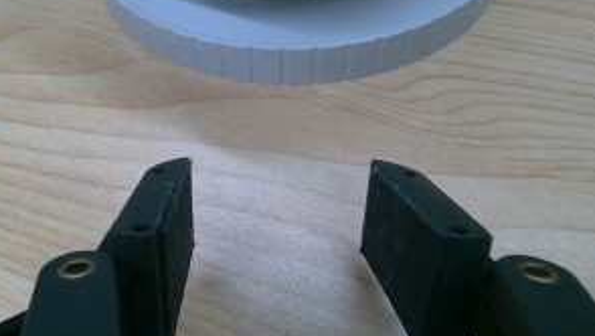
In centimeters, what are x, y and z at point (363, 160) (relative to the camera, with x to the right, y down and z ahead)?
(1.9, -0.2, 13.3)

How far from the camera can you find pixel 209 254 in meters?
0.115

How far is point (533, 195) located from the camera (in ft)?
0.421

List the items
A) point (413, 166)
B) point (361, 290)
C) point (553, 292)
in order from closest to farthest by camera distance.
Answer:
1. point (553, 292)
2. point (361, 290)
3. point (413, 166)

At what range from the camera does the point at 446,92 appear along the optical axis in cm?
14.9

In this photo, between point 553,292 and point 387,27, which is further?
point 387,27

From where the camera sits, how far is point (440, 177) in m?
0.131

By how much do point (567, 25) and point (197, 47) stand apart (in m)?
0.130

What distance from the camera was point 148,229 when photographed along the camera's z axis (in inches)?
2.73

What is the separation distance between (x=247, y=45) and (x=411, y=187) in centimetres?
7.7

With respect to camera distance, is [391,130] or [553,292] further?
[391,130]

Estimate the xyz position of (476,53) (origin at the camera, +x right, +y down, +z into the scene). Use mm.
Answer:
(60, -39, 159)

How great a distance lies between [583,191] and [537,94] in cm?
3.6

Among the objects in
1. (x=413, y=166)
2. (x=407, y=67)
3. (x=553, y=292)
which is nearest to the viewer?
(x=553, y=292)

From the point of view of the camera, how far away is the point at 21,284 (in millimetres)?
108

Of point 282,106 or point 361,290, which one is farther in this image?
point 282,106

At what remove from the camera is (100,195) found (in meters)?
0.124

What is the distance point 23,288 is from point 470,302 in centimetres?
10.6

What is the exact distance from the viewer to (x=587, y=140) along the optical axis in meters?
0.139

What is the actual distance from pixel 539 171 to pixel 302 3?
90mm

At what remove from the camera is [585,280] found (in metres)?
0.116

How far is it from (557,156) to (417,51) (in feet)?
0.172

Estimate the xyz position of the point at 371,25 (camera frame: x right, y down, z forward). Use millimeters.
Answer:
(23, -46, 146)
